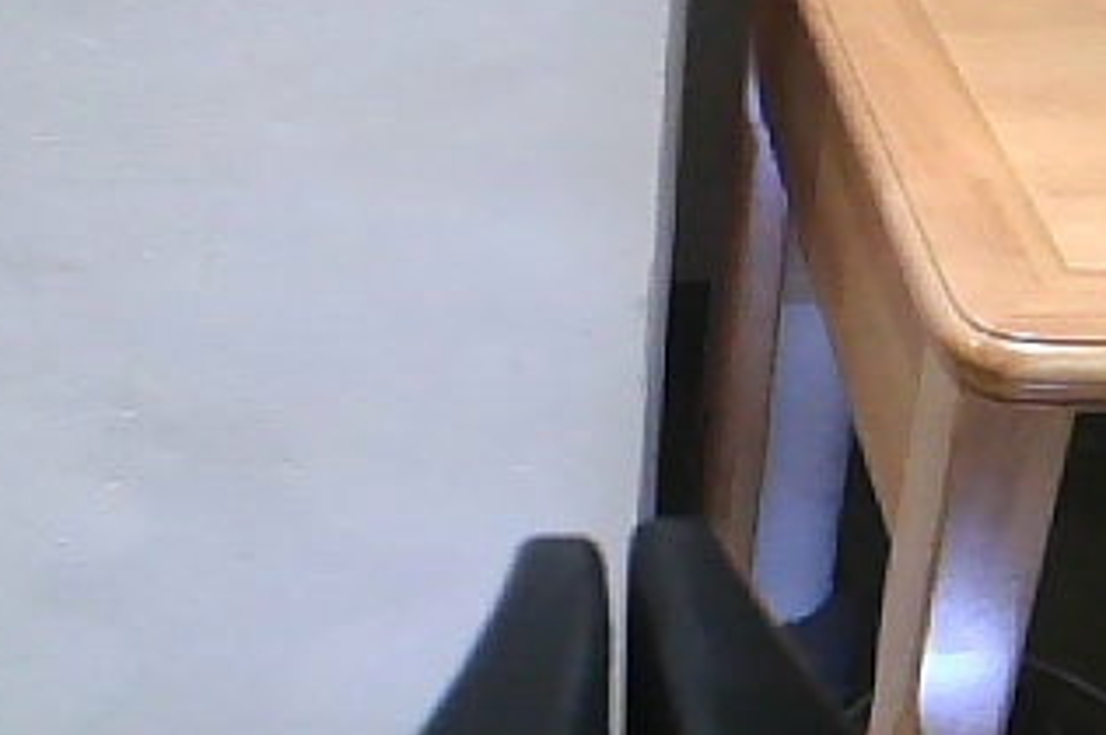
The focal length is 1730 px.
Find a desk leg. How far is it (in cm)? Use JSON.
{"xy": [985, 463], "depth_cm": 55.1}
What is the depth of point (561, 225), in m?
0.81
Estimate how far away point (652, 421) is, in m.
0.87
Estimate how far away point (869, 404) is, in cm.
63.8
